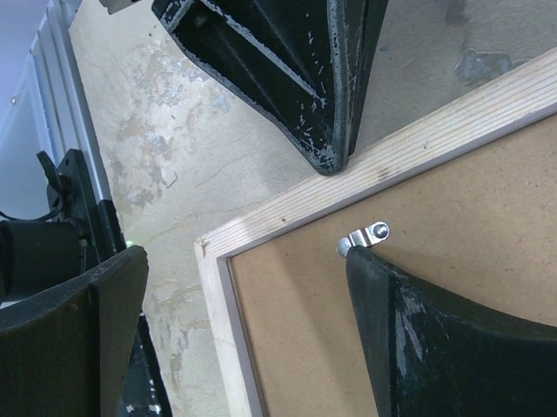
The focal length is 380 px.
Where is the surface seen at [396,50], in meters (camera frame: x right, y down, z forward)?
(0.049, -0.066, 0.162)

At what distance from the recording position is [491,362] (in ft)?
0.206

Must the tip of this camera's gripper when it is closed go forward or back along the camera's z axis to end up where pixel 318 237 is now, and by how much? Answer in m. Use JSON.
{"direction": "forward", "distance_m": 0.019}

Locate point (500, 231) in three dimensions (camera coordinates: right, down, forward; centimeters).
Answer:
(7.1, 0.7, 12.6)

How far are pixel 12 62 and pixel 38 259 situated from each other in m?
0.321

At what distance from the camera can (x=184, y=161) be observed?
248 millimetres

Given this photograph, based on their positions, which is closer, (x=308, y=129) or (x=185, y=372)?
(x=308, y=129)

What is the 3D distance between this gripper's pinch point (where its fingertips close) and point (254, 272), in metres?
0.043

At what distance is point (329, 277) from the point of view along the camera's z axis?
6.43 inches

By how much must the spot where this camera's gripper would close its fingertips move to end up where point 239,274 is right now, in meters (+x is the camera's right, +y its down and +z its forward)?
(-0.008, 0.016, 0.047)

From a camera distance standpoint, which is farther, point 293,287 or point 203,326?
point 203,326

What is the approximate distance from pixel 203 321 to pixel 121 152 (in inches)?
6.25

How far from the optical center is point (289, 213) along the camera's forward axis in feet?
0.546

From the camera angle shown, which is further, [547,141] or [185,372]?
[185,372]

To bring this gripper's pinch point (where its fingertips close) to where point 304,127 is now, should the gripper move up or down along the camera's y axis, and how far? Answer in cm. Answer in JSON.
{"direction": "up", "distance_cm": 4.7}

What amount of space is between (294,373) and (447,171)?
0.355ft

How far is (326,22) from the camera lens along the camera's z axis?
0.355 ft

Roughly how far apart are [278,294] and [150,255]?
4.99 inches

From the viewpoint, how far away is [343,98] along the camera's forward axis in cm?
12.2

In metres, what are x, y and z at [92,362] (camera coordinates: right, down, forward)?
(-0.048, 0.040, 0.093)

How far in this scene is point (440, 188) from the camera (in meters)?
0.138

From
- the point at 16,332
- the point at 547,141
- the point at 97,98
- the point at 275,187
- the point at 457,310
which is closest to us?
the point at 16,332

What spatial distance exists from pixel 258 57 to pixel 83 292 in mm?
92

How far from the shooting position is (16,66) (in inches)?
17.68

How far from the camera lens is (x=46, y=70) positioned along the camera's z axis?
40.5 cm

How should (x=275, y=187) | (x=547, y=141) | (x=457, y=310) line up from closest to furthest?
(x=457, y=310), (x=547, y=141), (x=275, y=187)

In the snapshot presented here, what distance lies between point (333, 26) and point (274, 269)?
112 mm
